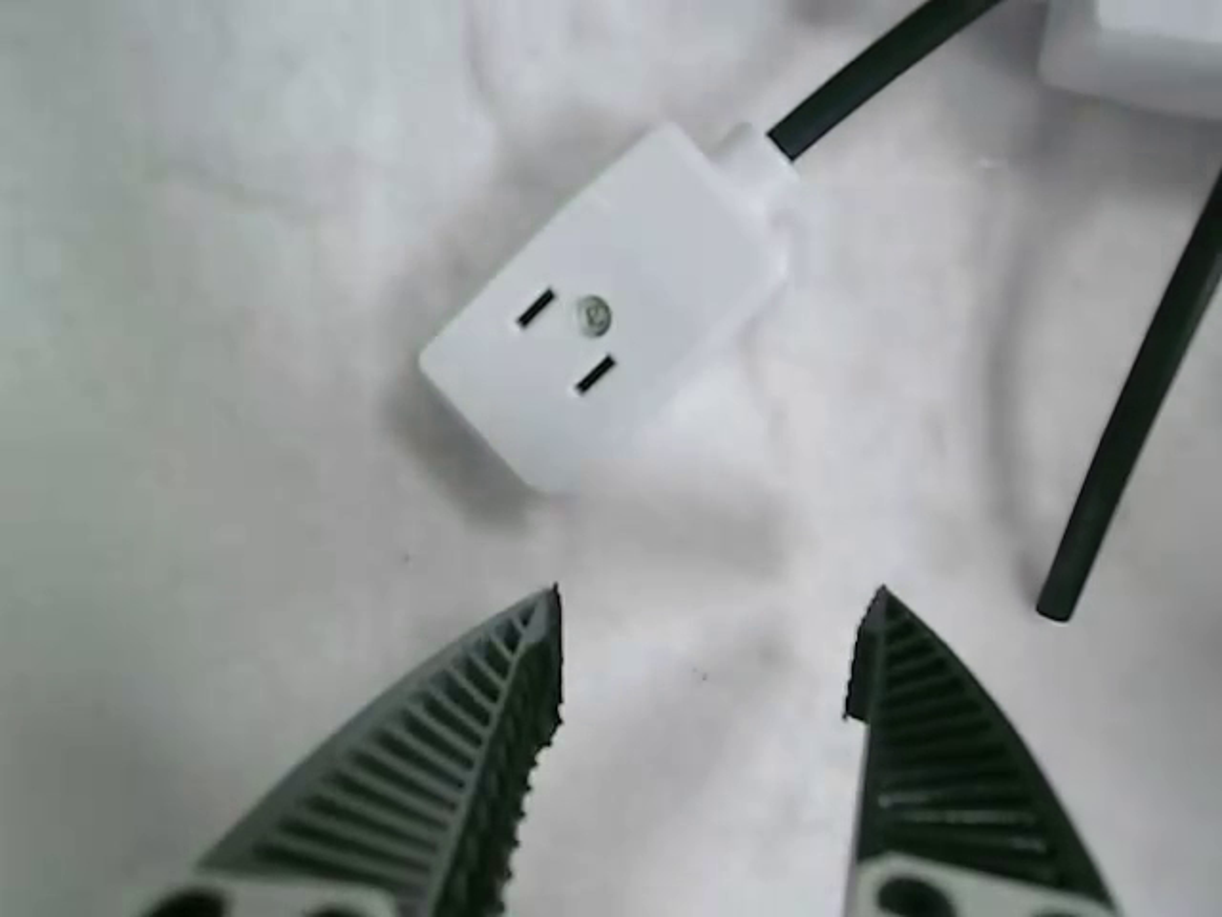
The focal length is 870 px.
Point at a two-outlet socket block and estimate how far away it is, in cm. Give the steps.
Location: (663, 256)
Edges: (482, 436), (771, 147)
Size in pixels = √((771 − 482)² + (436 − 147)²) = 409 px
True size ≈ 4.8 cm
Distance from the camera = focal length × true size ÷ size in pixels = 870 × 4.8 ÷ 409 = 10.2 cm
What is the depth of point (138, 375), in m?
0.128
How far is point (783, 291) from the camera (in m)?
0.117
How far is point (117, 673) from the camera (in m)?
0.139
